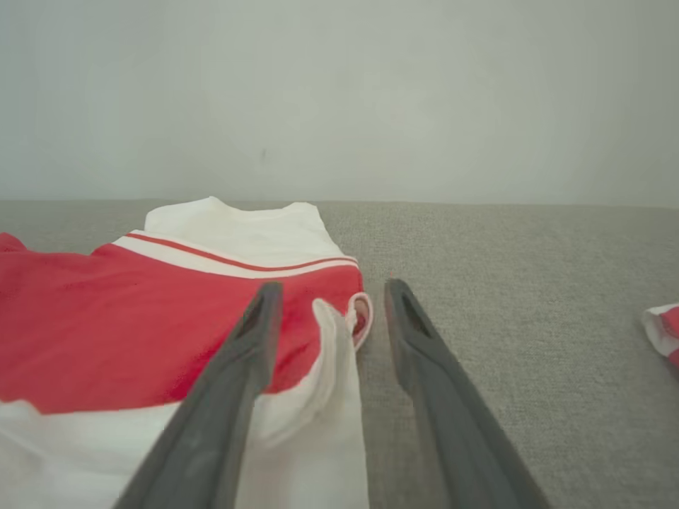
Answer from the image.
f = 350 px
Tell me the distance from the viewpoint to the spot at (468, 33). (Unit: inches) about 14 in
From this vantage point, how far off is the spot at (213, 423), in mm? about 65 mm
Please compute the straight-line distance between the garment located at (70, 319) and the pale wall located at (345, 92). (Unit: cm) about 35 cm
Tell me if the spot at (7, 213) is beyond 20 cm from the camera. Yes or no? yes
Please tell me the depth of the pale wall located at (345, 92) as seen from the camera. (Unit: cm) about 41 cm
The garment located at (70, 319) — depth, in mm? about 180 mm
